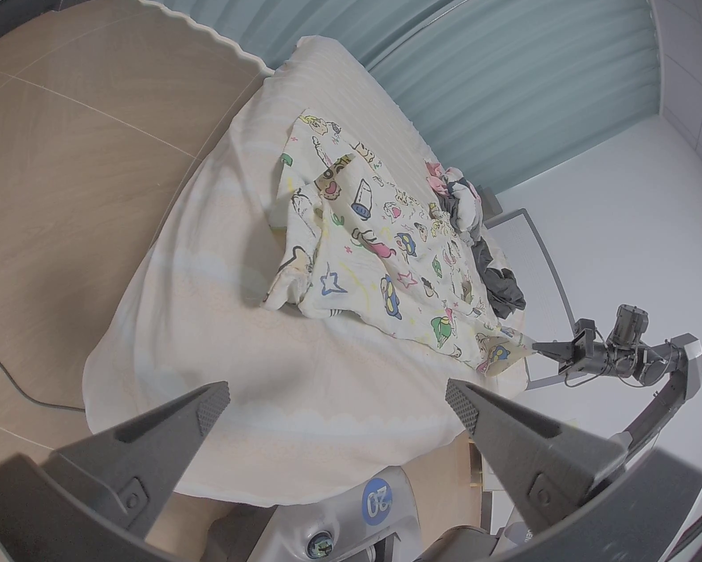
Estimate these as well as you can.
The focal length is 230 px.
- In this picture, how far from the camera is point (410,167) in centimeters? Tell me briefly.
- I'd say 60.8 cm.
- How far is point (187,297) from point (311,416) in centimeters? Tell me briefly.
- They're about 10.6 cm apart.
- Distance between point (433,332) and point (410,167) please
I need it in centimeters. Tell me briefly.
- My estimate is 51.3 cm.
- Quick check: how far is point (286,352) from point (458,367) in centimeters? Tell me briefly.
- Close to 30.5 cm.
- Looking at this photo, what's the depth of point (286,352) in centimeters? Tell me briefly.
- It's about 13.7 cm away.
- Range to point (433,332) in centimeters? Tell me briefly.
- About 27.9 cm.
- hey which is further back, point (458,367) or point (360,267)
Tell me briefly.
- Point (458,367), it's more distant.
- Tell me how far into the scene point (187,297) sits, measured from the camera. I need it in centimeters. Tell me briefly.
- I'd say 11.7 cm.
